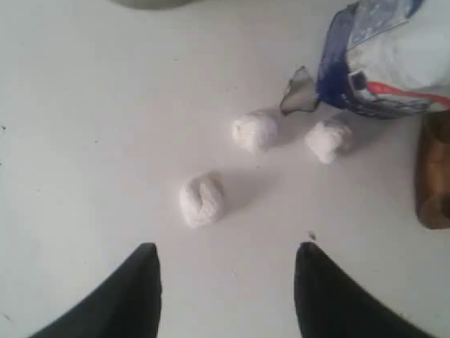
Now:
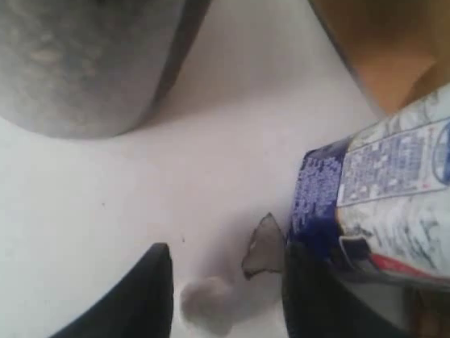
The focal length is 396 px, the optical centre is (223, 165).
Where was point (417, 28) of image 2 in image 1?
out of view
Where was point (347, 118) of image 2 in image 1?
out of view
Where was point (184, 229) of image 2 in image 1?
[235, 81]
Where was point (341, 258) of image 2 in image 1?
[349, 90]
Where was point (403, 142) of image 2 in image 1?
out of view
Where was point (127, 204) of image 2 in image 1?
[192, 63]
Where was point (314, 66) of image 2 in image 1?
out of view
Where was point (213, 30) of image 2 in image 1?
out of view
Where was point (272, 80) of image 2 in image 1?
out of view
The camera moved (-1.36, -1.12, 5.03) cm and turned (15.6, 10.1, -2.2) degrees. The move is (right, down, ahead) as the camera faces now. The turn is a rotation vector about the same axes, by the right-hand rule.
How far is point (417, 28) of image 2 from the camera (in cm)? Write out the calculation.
Match in image 1: out of view, so can't triangulate
Estimated depth: about 13.0 cm
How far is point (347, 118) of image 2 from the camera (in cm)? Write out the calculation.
Match in image 1: out of view, so can't triangulate
Estimated depth: about 17.7 cm
